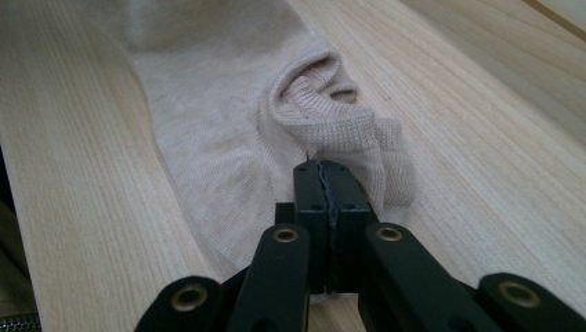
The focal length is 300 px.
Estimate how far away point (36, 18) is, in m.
0.178
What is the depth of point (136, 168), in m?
0.130
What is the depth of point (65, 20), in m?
0.174
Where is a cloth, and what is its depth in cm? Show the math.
Location: (250, 91)
Opposite edges: (161, 150), (340, 63)
Size in pixels = √((340 - 161)² + (150 - 63)²) = 199 px
Actual size ≈ 8.4 cm
Distance = focal length × actual size / size in pixels = 300 × 8.4 / 199 = 12.7 cm
